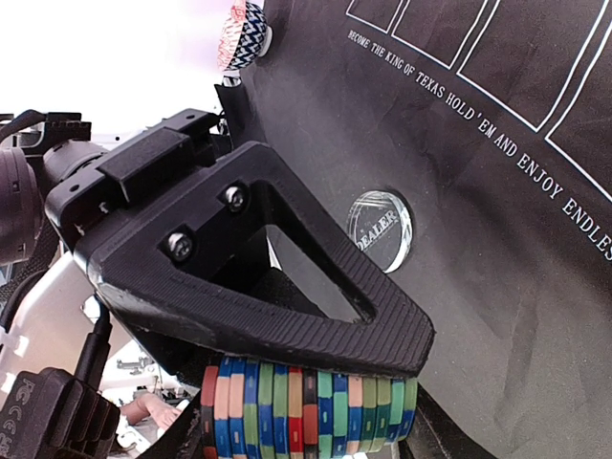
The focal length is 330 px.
How far does the camera sit from point (176, 294)? Roughly is fine. Tell me briefly.
Around 7 centimetres.
Let me know the depth of point (403, 20). Roughly is fine. Tell me briefly.
21 centimetres from the camera.
Tell me the distance from the camera to point (360, 106). Roughly is fine. Tell me briefly.
About 25 centimetres.
camera to point (54, 167) distance pls
Roughly is fine. Tell me briefly.
13 centimetres or so.
What's the distance to point (29, 149) from the camera position? Roughly is fine. Tell me briefly.
Somewhere near 14 centimetres.
Out of point (507, 176) and point (373, 118), which one is the farther away? Answer in a sentence.
I'd go with point (373, 118).
I want to know how far point (403, 20) is from point (507, 176). Roughly is fine. Answer in a sentence.
They're about 15 centimetres apart.
